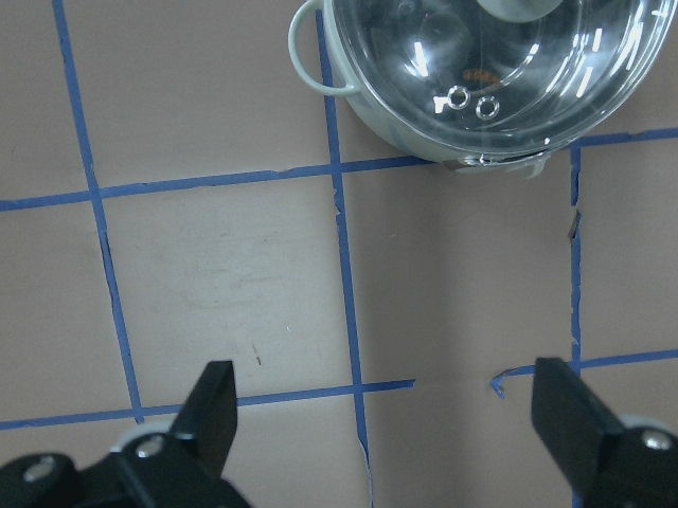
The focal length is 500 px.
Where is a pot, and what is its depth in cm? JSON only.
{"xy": [479, 85], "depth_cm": 43.7}
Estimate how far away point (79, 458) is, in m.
0.546
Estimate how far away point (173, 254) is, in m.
0.504
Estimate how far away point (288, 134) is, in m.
0.485
